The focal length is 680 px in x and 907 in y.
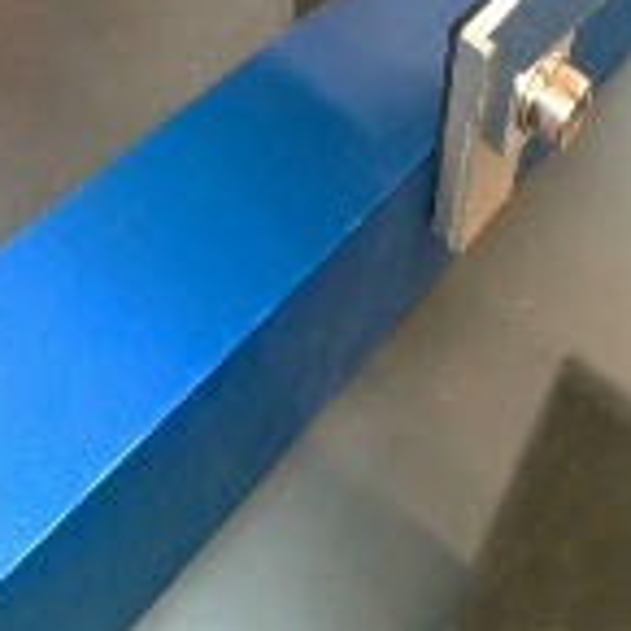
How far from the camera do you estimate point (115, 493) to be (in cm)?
11.1

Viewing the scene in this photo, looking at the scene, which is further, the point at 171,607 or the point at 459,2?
the point at 459,2

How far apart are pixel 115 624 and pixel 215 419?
0.030 m

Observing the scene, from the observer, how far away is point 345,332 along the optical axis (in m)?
0.151

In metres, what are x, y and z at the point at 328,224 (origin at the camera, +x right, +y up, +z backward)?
(0.003, 0.013, -0.129)

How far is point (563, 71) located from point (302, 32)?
6.1 centimetres

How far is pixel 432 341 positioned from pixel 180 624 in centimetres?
6.7

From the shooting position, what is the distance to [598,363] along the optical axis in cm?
14.7

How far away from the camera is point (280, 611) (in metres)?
0.124

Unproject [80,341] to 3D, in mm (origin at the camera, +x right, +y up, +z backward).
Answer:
(-39, -3, -116)

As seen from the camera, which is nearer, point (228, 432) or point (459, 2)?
point (228, 432)

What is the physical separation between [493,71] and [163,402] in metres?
0.072

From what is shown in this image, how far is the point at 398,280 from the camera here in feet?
0.520

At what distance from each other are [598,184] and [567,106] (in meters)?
0.058

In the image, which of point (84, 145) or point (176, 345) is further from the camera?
point (84, 145)

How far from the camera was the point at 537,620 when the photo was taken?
0.356ft

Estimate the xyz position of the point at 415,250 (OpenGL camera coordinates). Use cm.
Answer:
(2.3, 1.1, -15.8)

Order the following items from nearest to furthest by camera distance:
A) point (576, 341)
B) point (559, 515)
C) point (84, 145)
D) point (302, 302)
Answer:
point (559, 515), point (302, 302), point (576, 341), point (84, 145)

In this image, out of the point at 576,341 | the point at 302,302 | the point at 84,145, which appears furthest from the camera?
the point at 84,145

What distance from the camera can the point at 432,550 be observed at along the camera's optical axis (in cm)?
12.9

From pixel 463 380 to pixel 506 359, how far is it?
1.1cm

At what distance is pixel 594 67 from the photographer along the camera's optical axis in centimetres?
17.9

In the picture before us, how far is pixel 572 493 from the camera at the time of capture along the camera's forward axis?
0.104 meters
